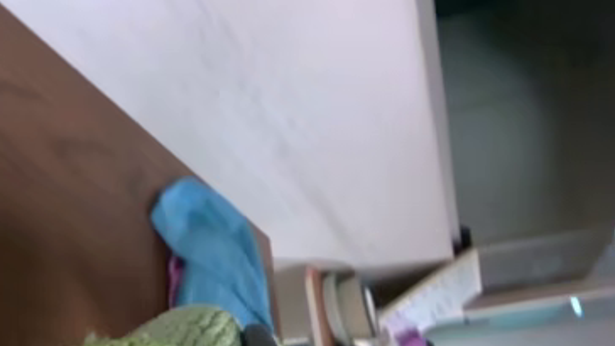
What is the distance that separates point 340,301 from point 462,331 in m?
1.788

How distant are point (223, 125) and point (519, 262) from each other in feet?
4.699

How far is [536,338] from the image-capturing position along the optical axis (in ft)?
10.056

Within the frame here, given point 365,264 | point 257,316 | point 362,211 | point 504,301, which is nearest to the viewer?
point 257,316

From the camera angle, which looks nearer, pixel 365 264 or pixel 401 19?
pixel 401 19

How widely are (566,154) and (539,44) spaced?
42.5cm

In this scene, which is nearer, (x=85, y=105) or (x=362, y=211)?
(x=85, y=105)

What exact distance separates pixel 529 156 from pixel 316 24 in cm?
71.8

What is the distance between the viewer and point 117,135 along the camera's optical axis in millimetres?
612

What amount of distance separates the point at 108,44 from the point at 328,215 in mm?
676

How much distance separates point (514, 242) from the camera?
5.610 ft

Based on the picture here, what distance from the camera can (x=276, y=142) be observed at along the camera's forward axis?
33.47 inches

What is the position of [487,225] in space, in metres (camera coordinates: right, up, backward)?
(0.463, -0.136, -1.530)

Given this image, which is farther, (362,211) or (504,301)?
(504,301)

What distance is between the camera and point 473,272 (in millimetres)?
1790

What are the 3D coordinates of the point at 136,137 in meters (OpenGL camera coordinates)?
(-0.214, 0.044, -0.660)

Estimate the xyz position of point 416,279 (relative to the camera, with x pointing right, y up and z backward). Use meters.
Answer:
(0.317, -0.317, -1.719)

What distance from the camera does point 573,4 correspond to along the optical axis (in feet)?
2.602

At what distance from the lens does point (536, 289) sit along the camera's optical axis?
2.258 metres

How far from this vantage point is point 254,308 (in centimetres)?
70.5

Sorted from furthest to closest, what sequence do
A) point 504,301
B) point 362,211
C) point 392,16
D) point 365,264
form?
1. point 504,301
2. point 365,264
3. point 362,211
4. point 392,16

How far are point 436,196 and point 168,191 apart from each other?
0.647 metres

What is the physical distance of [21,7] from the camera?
1.645ft
